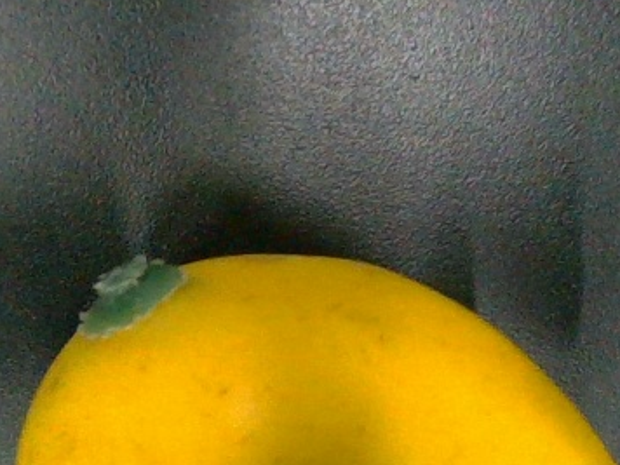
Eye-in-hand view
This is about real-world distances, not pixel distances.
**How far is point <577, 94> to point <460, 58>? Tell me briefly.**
About 17 millimetres, straight-line.

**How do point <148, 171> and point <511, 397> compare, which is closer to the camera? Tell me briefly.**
Point <511, 397>, by the look of it.

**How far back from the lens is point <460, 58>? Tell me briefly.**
It's 86 millimetres away.

